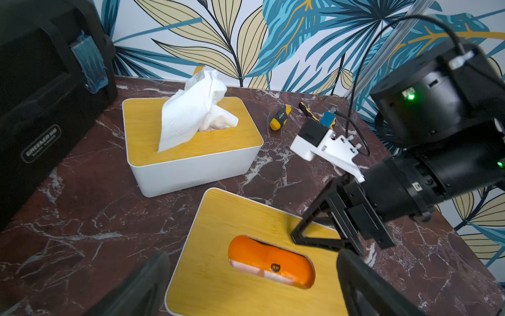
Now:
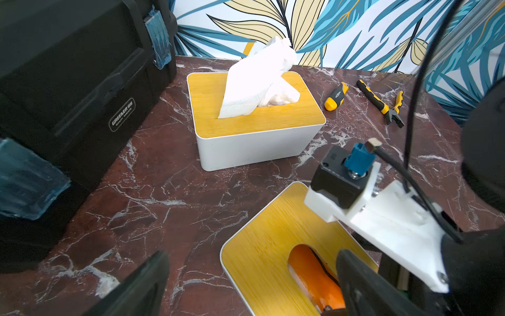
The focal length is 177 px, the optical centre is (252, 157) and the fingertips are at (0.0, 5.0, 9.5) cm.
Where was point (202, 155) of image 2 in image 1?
[140, 182]
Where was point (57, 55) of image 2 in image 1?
out of view
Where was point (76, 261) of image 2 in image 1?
out of view
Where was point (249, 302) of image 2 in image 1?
out of view
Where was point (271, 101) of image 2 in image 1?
[211, 126]
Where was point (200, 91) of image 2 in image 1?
[135, 118]
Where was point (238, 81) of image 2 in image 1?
[173, 110]
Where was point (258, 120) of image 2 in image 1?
[197, 144]
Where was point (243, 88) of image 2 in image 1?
[178, 116]
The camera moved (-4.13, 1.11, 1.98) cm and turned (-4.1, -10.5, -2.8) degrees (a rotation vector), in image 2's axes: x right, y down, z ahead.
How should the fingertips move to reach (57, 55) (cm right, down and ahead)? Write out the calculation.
In image 1: out of view, so can't triangulate
Depth ≈ 17.0 cm
Right of the camera ≈ -18.8 cm
Down from the camera ≈ -9.2 cm
From the fingertips = (right, down, depth) − fingertips = (-18.8, -9.2, 17.0) − (0.0, 5.0, 9.5) = (-18.8, -14.2, 7.5) cm
Between the fingers? no
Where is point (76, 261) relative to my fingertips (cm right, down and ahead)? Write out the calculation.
In image 1: out of view, so can't triangulate
Depth ≈ 21.9 cm
Right of the camera ≈ -21.8 cm
Down from the camera ≈ 12.1 cm
From the fingertips = (right, down, depth) − fingertips = (-21.8, 12.1, 21.9) − (0.0, 5.0, 9.5) = (-21.8, 7.1, 12.4) cm
Between the fingers? no
